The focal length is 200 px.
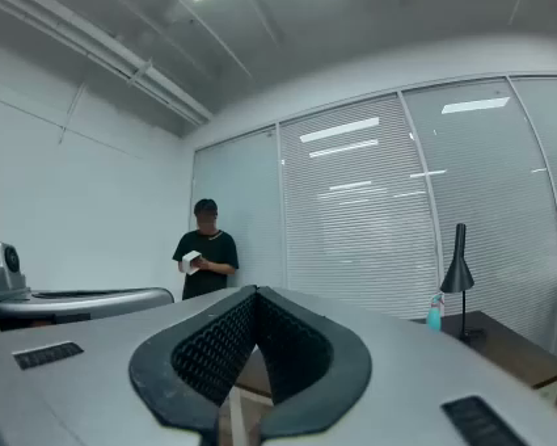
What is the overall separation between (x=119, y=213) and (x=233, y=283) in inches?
48.60

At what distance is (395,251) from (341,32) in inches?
85.27

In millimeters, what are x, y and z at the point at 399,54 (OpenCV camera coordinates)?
(1143, -1444, 1262)

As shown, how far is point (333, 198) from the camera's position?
146.5 cm

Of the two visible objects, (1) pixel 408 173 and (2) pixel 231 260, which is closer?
(1) pixel 408 173

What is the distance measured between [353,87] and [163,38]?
7.075ft

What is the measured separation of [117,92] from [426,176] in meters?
2.919

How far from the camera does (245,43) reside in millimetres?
1765

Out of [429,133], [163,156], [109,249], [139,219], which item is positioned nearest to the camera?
[429,133]

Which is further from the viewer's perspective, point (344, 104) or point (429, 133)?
point (344, 104)

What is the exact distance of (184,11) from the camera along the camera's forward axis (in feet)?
3.798

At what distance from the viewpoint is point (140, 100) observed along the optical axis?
164.9 centimetres

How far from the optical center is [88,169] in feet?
4.038

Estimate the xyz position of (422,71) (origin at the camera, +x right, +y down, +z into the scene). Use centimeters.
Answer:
(126.3, -119.7, 118.7)

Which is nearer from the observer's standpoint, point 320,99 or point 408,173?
point 408,173

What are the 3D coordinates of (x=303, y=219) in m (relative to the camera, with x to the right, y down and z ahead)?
(0.194, -0.023, 1.548)

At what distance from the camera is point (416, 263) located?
1206 millimetres

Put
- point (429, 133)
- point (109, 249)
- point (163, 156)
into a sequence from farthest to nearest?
point (163, 156)
point (109, 249)
point (429, 133)

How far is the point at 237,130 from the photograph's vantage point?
185.2 centimetres

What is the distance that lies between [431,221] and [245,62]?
2519mm

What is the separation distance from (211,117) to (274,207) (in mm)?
1360

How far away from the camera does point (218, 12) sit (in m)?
1.326

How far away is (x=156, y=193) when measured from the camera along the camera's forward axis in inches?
72.21
